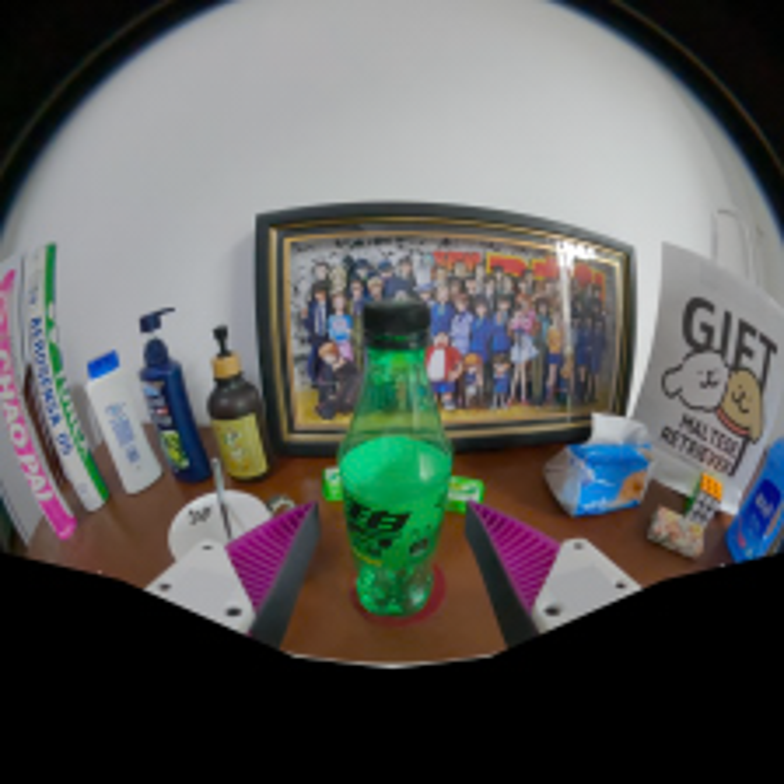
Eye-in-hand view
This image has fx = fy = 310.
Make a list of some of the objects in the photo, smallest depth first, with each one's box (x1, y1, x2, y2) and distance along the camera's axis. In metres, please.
1. green plastic bottle: [340, 301, 452, 616], 0.143 m
2. white round dish: [168, 490, 273, 560], 0.215 m
3. red round coaster: [350, 567, 444, 626], 0.231 m
4. blue tissue pack: [546, 444, 651, 518], 0.290 m
5. dark blue pump bottle: [140, 308, 210, 483], 0.299 m
6. brown pump bottle: [206, 326, 273, 480], 0.334 m
7. green small box: [444, 476, 486, 511], 0.344 m
8. green small box: [322, 466, 343, 500], 0.359 m
9. framed anime picture: [256, 203, 634, 455], 0.411 m

